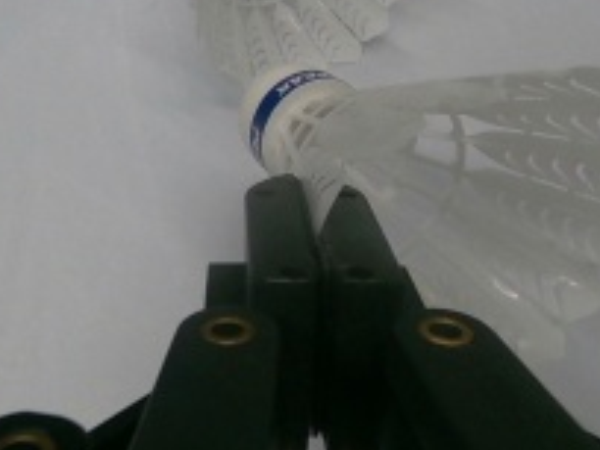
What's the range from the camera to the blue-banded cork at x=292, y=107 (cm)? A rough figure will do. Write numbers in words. Thirteen centimetres.
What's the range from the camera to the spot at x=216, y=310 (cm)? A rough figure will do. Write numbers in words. Eight centimetres.
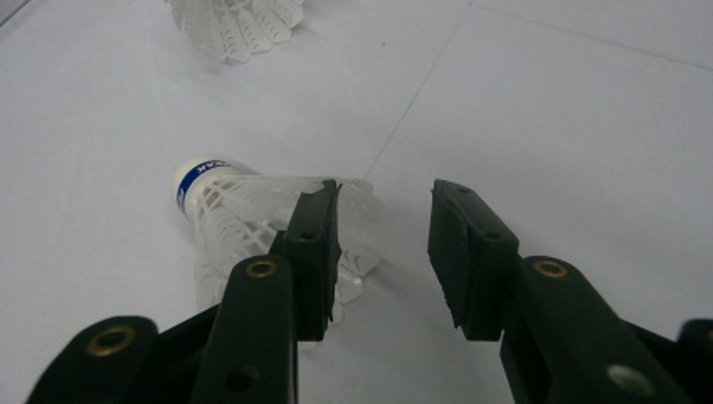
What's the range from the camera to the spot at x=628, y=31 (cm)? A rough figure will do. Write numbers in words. Seventeen centimetres.
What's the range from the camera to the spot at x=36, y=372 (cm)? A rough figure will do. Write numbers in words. Thirteen centimetres.
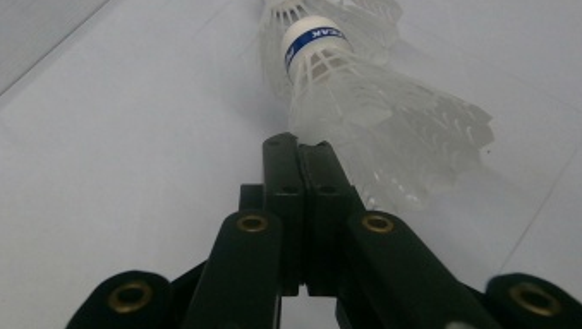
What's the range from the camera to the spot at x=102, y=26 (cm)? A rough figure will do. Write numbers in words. Twenty centimetres.
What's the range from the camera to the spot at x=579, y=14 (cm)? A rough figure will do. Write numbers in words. Nineteen centimetres.
